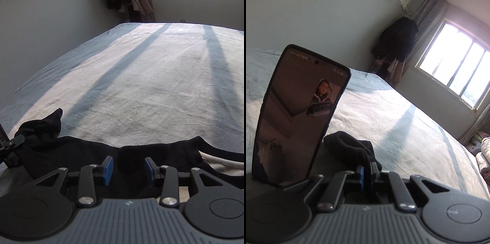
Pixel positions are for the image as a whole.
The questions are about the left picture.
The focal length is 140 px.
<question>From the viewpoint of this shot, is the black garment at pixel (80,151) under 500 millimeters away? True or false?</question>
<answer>true</answer>
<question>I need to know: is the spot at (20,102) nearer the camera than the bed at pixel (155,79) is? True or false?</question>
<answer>false</answer>
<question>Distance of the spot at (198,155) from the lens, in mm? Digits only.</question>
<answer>187</answer>
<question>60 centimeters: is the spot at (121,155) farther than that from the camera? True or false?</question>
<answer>false</answer>
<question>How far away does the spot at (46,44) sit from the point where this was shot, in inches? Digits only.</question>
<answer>53</answer>
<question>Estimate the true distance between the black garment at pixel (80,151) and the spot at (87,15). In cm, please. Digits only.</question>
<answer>212</answer>
